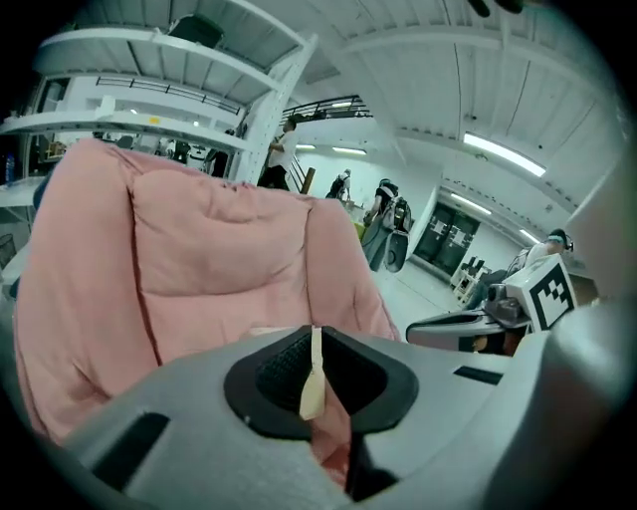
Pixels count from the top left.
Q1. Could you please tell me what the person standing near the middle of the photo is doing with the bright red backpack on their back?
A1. The backpack on that person's back is not bright red; it looks dark, mostly black and grey.

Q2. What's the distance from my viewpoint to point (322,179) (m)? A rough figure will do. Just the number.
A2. 4.9

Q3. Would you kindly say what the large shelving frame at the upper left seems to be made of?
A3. It seems to be made of white-painted metal.

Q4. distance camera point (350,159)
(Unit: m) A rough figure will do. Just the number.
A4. 4.2

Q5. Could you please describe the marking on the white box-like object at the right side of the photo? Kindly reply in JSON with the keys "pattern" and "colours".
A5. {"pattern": "blocky square marker", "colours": ["black", "white"]}

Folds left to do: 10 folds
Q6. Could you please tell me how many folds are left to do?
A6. There are 10 folds left to do.

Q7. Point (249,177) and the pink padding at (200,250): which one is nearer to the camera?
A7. pink padding at (200,250)

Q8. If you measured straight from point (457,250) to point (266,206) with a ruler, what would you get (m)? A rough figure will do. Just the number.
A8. 6.7

